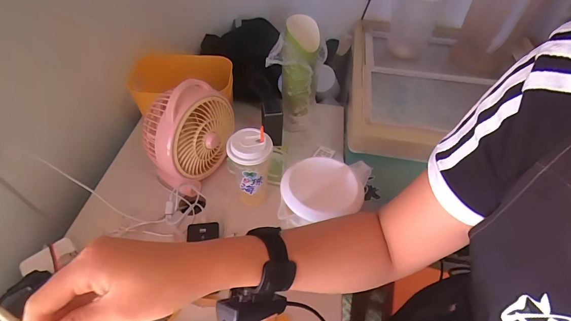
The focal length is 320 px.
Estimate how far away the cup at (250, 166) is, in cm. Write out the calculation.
Edges: (245, 128), (258, 204)
Physical span: about 17.0 cm
Apparent span = sqrt((258 - 245)^2 + (204 - 128)^2) = 77 px
Depth = focal length * physical span / apparent span = 320 * 17.0 / 77 = 70.6 cm
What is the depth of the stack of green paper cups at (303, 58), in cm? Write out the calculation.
Edges: (304, 14), (295, 116)
Physical span: about 25.8 cm
Apparent span = sqrt((304 - 295)^2 + (116 - 14)^2) = 102 px
Depth = focal length * physical span / apparent span = 320 * 25.8 / 102 = 80.9 cm
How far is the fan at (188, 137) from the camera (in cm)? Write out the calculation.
Edges: (226, 97), (159, 177)
Physical span: about 24.0 cm
Apparent span = sqrt((226 - 159)^2 + (177 - 97)^2) = 104 px
Depth = focal length * physical span / apparent span = 320 * 24.0 / 104 = 73.8 cm
